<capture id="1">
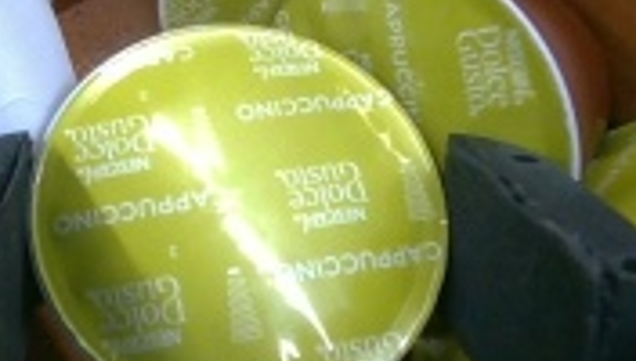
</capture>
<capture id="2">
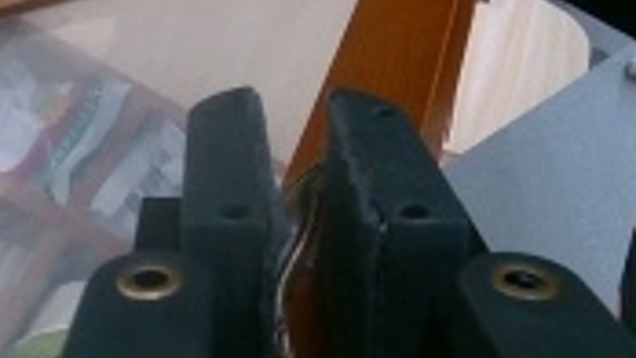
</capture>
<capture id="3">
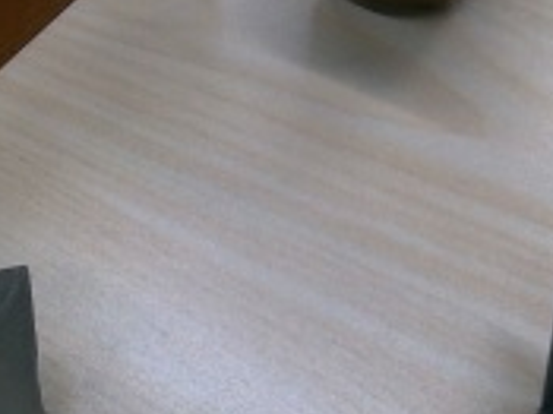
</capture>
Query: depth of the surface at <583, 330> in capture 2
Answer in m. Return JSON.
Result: {"value_m": 0.070}
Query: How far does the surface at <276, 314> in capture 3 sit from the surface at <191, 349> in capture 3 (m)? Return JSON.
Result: {"value_m": 0.015}
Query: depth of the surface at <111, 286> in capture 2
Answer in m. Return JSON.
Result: {"value_m": 0.071}
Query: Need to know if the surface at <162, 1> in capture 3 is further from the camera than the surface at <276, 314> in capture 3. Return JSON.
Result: {"value": true}
